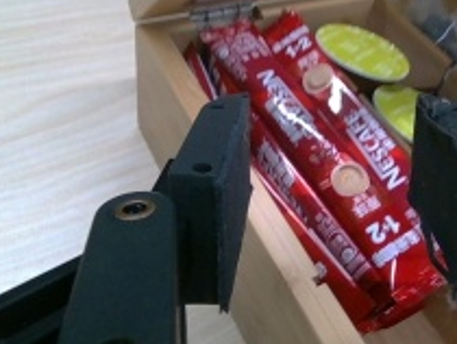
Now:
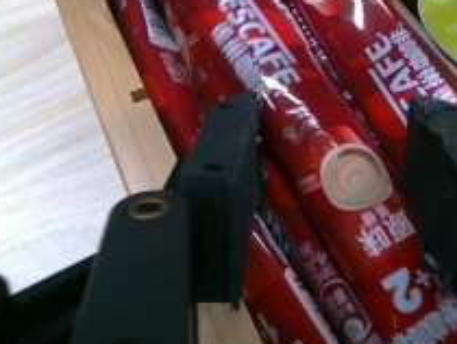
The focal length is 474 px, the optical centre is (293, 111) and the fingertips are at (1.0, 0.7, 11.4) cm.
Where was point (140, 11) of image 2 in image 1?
[208, 87]
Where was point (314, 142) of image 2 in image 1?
[327, 162]
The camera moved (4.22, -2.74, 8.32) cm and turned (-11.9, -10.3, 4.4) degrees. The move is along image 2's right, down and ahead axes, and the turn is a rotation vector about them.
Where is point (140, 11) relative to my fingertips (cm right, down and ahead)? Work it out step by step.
In image 1: (208, 87)
Lens distortion: small
Corrected for the turn = (208, 87) rotated by (11.9, 10.3, -4.4) degrees = (288, -10)
Parallax in x = 288 - 140 = 148 px
Pixels from centre = 288 - 293 = -5 px
Depth = (focal length * move right - pixels from centre * move ahead) / parallax = (474 * 4.22 - (-5) * 8.32) / 148 = (2000.28 - (-41.6)) / 148 = 2041.88 / 148 = 13.8 cm
Right of the camera = (x - centre x) * depth / focal length = (140 - 293) * 13.8 / 474 = -4.5 cm
Down from the camera = (y - centre y) * depth / focal length = (11 - 111) * 13.8 / 474 = -2.9 cm
Offset = (right, down, depth) - fingertips = (-4.5, -2.9, 13.8) - (1.0, 0.7, 11.4) = (-5.5, -3.6, 2.4) cm
Between the fingers? no
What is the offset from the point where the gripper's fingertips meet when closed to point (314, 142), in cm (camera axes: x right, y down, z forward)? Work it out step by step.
In image 1: (327, 162)
Lens distortion: small
Corrected for the turn = (327, 162) rotated by (11.9, 10.3, -4.4) degrees = (415, 57)
Parallax in x = 415 - 314 = 101 px
Pixels from centre = 415 - 293 = 122 px
Depth = (focal length * move right - pixels from centre * move ahead) / parallax = (474 * 4.22 - 122 * 8.32) / 101 = (2000.28 - 1015.04) / 101 = 985.24 / 101 = 9.8 cm
Right of the camera = (x - centre x) * depth / focal length = (314 - 293) * 9.8 / 474 = 0.4 cm
Down from the camera = (y - centre y) * depth / focal length = (142 - 111) * 9.8 / 474 = 0.6 cm
Offset = (right, down, depth) - fingertips = (0.4, 0.6, 9.8) - (1.0, 0.7, 11.4) = (-0.6, -0.1, -1.6) cm
Between the fingers? yes
